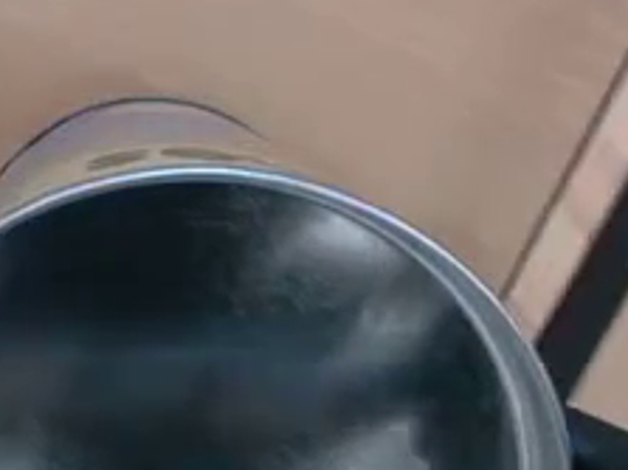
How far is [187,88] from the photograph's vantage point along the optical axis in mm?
196

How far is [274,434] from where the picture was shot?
0.343 feet

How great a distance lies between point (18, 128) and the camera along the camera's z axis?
186 mm

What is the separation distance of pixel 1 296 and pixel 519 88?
6.03 inches

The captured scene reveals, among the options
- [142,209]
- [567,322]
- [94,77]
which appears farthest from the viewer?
[567,322]

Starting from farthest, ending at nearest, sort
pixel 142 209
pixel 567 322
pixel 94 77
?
pixel 567 322 > pixel 94 77 > pixel 142 209

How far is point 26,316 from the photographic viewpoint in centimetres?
9.5

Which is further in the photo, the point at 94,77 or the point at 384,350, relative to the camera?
the point at 94,77

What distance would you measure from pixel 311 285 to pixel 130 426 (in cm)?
2.6

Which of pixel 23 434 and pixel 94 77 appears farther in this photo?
pixel 94 77

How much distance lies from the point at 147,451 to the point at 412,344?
0.031 metres

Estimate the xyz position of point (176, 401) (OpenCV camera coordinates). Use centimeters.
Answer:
(-1.6, 1.9, 10.3)

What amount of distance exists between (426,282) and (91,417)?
3.9 centimetres

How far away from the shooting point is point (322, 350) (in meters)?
0.103

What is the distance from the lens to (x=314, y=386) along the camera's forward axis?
0.342ft

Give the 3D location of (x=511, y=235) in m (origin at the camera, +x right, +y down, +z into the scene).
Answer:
(0.043, 0.000, 0.226)

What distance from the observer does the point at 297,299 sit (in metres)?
0.101

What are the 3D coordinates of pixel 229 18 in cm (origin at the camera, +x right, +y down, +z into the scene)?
(-1.9, -4.6, 19.7)

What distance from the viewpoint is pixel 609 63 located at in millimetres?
226

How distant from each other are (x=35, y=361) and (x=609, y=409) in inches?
13.51

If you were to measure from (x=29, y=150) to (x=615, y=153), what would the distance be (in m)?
0.266

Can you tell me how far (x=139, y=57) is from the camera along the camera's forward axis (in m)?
0.192
